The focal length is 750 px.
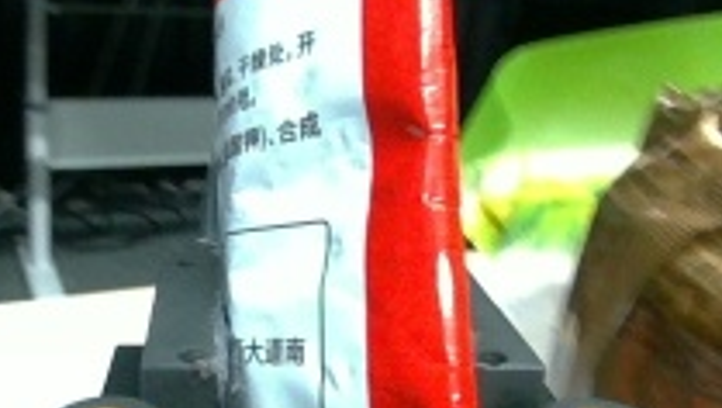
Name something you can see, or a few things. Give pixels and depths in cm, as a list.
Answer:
- tall red-and-white foil snack packet (357, 240): 7.8 cm

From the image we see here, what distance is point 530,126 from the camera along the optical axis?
222 mm

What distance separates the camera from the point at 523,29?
1.523 m

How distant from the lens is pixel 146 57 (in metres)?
1.716

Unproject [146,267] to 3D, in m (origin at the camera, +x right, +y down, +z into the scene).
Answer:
(-0.509, 0.151, 1.728)

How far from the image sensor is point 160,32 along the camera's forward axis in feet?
5.630

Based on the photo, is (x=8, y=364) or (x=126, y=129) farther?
(x=126, y=129)

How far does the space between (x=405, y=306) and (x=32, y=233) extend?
5.349 feet

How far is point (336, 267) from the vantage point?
0.078 m

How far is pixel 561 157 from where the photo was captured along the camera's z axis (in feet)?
0.722

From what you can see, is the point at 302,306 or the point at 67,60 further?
the point at 67,60

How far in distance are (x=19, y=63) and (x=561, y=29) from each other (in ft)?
3.442

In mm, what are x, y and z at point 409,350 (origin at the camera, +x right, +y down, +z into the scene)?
(5, 15, 75)

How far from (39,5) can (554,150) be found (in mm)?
1382

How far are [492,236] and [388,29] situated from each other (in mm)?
164

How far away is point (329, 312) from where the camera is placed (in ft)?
0.256

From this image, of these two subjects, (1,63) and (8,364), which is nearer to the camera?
(8,364)

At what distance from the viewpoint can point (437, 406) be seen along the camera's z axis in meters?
0.074
